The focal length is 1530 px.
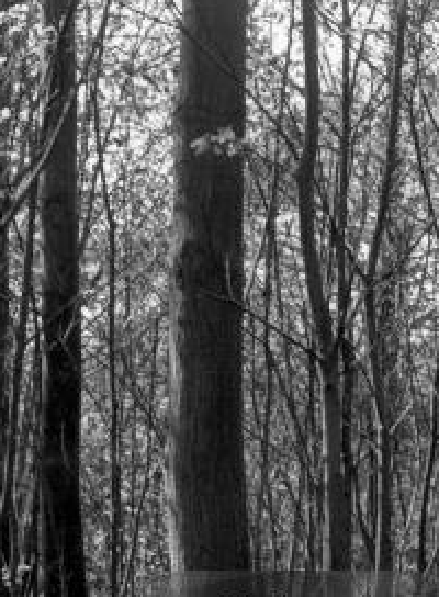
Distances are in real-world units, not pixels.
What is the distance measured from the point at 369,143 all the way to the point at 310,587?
142 inches

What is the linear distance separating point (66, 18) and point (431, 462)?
412 cm

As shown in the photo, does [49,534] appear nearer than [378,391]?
No

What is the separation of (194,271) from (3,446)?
1.95 m

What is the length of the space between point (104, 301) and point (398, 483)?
4304 millimetres

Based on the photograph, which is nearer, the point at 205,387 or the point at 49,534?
the point at 205,387

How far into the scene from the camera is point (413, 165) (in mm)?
10336

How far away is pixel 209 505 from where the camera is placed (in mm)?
6499

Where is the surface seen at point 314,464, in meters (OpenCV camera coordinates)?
(0.70, 1.22, 11.24)

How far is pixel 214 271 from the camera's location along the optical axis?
6578 millimetres

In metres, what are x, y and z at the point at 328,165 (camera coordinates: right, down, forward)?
(0.74, -0.90, 10.53)

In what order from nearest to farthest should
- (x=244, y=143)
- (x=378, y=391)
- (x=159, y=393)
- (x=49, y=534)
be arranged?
(x=244, y=143), (x=378, y=391), (x=49, y=534), (x=159, y=393)

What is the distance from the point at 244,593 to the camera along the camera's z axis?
6519mm

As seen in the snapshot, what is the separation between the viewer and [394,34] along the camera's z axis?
7309 mm

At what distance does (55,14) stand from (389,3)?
1854 mm

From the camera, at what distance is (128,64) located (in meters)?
7.87

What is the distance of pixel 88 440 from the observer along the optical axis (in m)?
17.6

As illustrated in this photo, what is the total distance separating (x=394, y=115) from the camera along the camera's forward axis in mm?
6474

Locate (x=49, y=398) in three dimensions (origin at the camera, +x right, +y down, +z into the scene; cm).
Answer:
(-101, 59, 910)

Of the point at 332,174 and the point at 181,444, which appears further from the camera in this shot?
the point at 332,174

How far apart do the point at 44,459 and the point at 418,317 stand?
3.03 metres

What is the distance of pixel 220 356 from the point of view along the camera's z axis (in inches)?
257

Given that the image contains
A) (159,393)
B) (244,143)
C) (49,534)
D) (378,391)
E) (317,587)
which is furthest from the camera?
(159,393)
